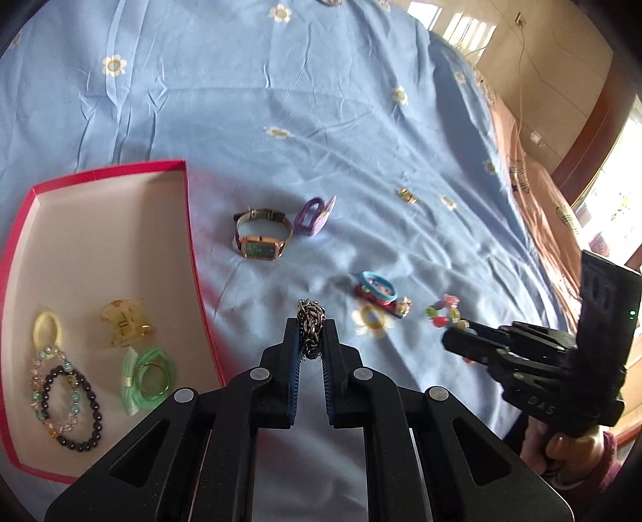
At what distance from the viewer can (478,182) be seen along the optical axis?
520 millimetres

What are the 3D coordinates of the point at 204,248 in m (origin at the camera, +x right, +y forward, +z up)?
(-0.097, 0.215, 0.014)

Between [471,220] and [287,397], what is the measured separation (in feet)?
1.592

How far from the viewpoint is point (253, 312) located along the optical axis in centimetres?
19.3

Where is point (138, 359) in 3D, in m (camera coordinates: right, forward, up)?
(-0.115, 0.128, -0.064)

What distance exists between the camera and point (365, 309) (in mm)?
224

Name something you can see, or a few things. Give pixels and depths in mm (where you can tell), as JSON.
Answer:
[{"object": "silver chain", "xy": [310, 326]}, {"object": "watch", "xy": [261, 237]}, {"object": "purple bow clip", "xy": [315, 215], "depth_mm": 248}, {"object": "small ring", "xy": [407, 195]}, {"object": "red box", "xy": [184, 225]}, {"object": "dark bead bracelet", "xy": [76, 406]}]

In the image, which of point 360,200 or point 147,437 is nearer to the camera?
point 147,437

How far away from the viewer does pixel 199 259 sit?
206 mm

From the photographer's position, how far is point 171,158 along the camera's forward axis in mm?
256

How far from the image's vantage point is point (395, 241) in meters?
0.289

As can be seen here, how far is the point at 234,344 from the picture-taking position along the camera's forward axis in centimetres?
17.0

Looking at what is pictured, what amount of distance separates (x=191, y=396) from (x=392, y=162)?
0.470 m

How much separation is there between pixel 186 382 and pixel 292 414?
0.382 ft

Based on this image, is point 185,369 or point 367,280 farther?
point 367,280

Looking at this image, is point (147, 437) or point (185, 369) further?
point (185, 369)

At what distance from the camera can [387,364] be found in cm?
18.9

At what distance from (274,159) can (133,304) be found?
0.803ft
